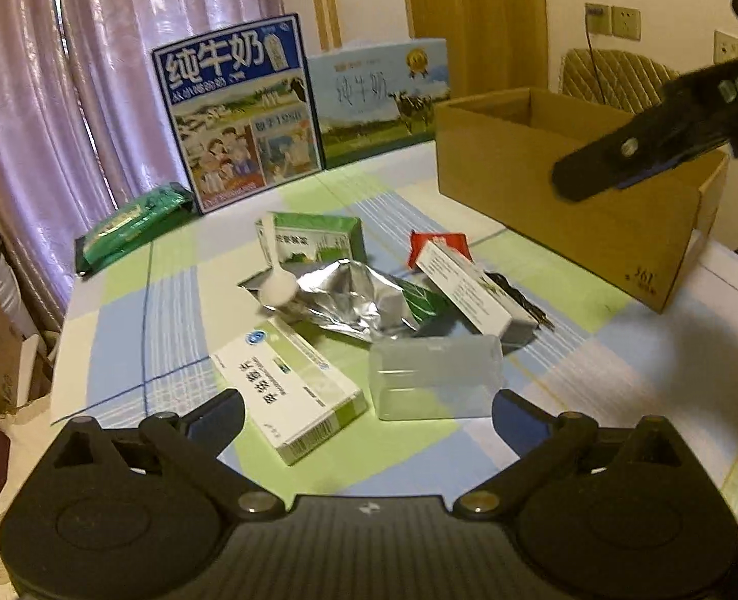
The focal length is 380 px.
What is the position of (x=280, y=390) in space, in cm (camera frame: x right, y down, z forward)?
(-6.3, 6.4, 26.2)

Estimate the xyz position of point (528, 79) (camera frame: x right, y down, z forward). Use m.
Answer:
(0.459, -0.636, 0.899)

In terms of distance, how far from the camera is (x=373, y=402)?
268 mm

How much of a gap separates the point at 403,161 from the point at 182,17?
1132mm

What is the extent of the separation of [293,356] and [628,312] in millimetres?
305

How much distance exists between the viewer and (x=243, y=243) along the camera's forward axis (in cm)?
47.6

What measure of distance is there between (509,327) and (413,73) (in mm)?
531

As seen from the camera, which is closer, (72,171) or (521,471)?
(521,471)

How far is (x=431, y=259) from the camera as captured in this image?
0.344 m

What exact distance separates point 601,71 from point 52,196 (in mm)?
1835

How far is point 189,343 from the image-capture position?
344 millimetres

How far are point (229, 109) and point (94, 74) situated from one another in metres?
1.018

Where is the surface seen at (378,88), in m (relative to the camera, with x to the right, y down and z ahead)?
(0.015, -0.360, 0.579)

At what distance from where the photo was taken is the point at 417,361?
0.778 feet

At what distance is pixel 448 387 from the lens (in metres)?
0.235

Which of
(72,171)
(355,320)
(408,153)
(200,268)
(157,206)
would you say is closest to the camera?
(355,320)

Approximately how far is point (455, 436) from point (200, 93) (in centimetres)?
53.6

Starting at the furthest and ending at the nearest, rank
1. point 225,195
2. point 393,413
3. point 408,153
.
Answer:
point 408,153
point 225,195
point 393,413

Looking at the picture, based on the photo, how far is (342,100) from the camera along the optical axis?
1.858 ft

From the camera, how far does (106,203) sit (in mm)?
1181

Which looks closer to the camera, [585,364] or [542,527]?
[542,527]

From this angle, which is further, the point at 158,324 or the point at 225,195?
the point at 225,195

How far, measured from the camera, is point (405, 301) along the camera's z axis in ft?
0.976
